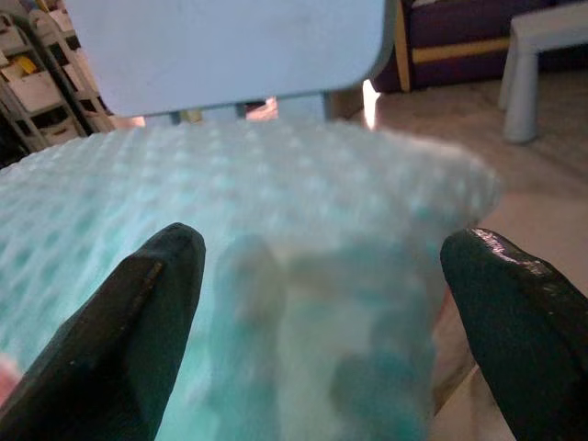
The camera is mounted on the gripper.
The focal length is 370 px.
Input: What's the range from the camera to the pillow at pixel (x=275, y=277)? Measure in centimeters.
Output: 13.1 centimeters
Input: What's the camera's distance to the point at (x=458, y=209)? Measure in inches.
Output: 7.5 inches
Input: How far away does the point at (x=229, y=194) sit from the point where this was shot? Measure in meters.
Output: 0.171 meters
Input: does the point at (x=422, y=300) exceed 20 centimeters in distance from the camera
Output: No
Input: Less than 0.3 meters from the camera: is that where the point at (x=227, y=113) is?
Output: No
